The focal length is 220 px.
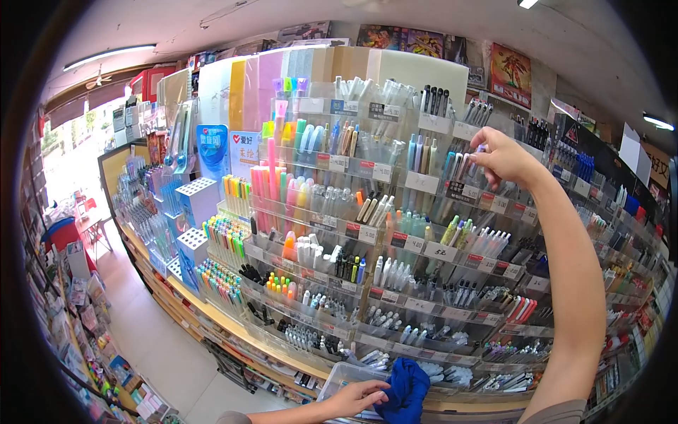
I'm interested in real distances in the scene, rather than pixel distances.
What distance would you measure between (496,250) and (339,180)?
313mm

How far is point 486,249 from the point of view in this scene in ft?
1.047

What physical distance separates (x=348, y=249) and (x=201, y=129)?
25.58 inches

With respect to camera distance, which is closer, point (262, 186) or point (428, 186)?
point (428, 186)

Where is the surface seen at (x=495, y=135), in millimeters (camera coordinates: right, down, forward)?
(196, -105, 235)

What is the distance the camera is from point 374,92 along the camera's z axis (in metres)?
0.365

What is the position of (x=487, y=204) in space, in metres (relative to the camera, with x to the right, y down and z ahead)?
(0.231, -0.014, 0.319)

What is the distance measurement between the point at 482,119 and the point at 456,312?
356 mm

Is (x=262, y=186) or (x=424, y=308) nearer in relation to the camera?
(x=424, y=308)

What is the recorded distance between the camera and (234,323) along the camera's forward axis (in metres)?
0.554

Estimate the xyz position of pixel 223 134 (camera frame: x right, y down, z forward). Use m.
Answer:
(-0.394, -0.239, 0.552)

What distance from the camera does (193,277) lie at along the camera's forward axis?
553mm

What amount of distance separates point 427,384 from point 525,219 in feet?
1.271

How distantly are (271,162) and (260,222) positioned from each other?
154mm

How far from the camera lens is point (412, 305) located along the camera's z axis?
1.209ft

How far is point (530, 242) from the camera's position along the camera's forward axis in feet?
0.981

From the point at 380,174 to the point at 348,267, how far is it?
0.170m

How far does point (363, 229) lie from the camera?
0.372 m

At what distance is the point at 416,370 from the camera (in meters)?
0.357

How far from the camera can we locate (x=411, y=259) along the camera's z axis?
0.383 m
